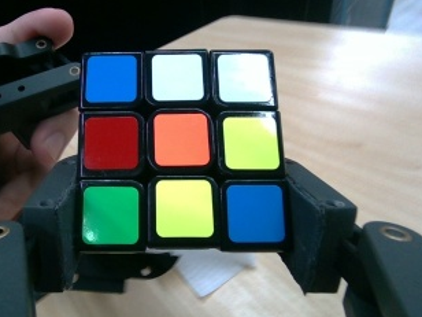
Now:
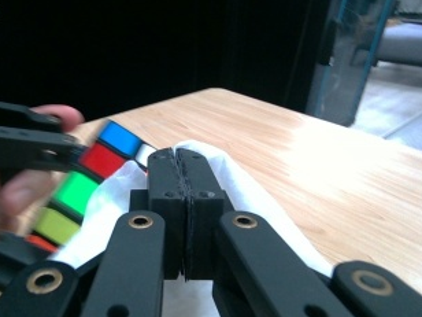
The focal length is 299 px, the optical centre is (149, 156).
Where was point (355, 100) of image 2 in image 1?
[386, 5]
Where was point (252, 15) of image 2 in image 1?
out of view
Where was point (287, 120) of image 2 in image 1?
[311, 36]
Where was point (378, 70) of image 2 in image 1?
out of view
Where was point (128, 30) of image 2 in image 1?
out of view
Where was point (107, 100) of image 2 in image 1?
hidden
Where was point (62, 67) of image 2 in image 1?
hidden
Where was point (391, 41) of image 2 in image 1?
out of view
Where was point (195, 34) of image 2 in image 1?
out of view
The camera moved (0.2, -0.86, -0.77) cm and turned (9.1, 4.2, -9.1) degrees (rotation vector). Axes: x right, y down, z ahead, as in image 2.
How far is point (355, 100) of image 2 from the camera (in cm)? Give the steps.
In image 1: (386, 5)
Lens distortion: small
Without the rotation = (386, 5) rotated by (-9.1, -4.2, 9.1) degrees = (356, 99)
Parallax in x = 356 - 355 = 1 px, too small to triangulate
Estimated depth ≈ 168.0 cm
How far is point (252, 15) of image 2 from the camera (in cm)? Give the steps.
In image 1: out of view, so can't triangulate
Estimated depth ≈ 128.7 cm
